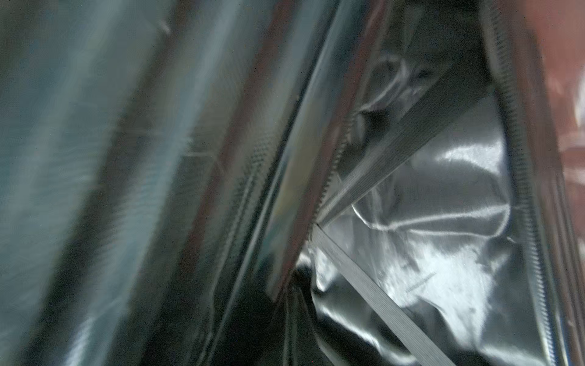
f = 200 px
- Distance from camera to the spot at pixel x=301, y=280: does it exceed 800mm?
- no
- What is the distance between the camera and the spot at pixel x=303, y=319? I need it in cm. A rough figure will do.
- 7cm
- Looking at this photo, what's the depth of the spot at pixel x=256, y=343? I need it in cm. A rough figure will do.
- 8cm
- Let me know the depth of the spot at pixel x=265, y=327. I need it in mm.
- 83mm
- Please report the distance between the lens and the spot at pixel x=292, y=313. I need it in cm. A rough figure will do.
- 8cm
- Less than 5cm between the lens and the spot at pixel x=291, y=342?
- no
